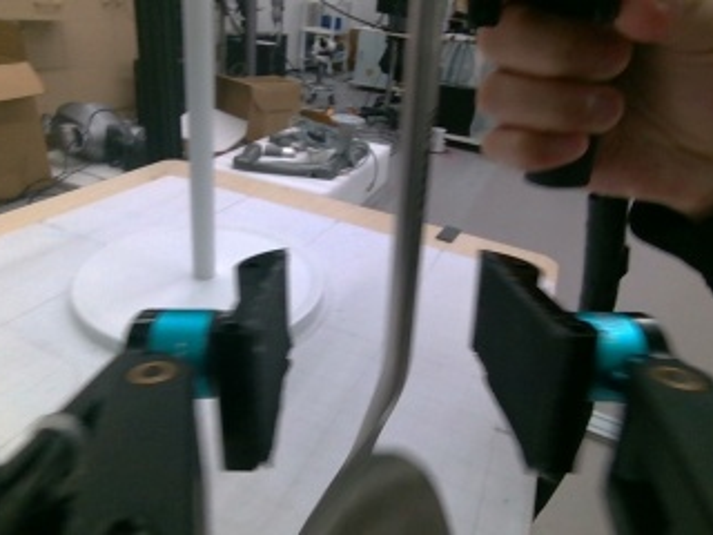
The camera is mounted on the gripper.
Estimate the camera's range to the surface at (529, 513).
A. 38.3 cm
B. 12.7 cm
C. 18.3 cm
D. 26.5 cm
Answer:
D. 26.5 cm
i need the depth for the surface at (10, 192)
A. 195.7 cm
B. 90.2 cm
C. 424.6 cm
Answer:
A. 195.7 cm
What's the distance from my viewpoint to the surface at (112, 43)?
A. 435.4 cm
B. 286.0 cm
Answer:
B. 286.0 cm
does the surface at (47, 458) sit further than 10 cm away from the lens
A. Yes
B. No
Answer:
B. No
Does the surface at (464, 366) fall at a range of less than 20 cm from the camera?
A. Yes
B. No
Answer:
B. No
